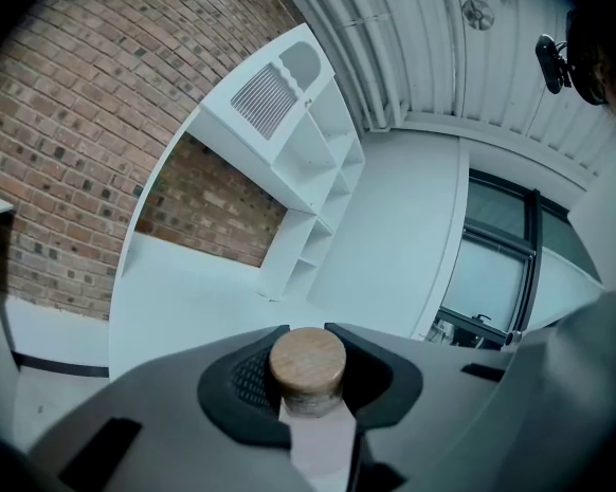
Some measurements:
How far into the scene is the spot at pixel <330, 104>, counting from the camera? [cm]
76.4 cm

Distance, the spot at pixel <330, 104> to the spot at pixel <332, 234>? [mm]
832 mm

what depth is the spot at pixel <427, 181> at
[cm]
117.6 cm

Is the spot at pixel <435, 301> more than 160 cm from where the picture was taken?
No

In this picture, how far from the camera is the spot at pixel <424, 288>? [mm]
981 mm

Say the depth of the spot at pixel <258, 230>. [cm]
97.2 cm

